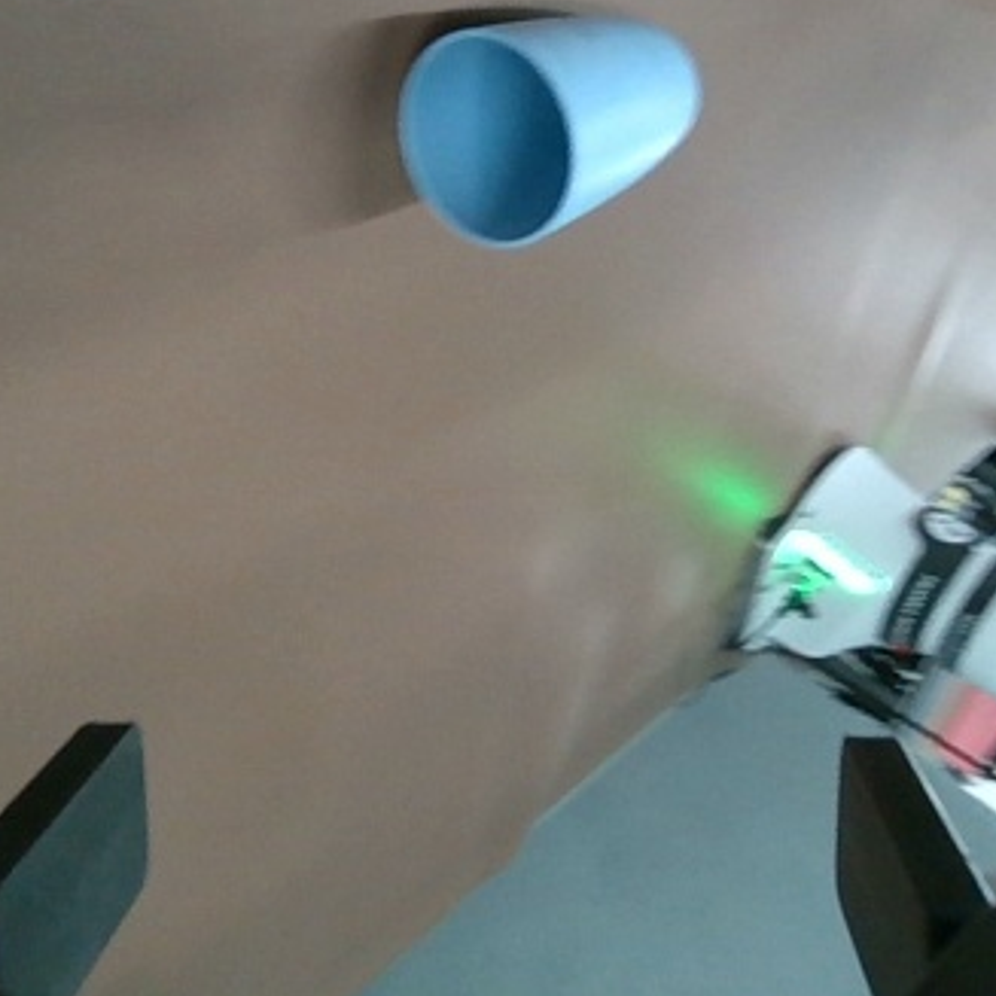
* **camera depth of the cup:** 17.7 inches
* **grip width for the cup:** 2.8 inches
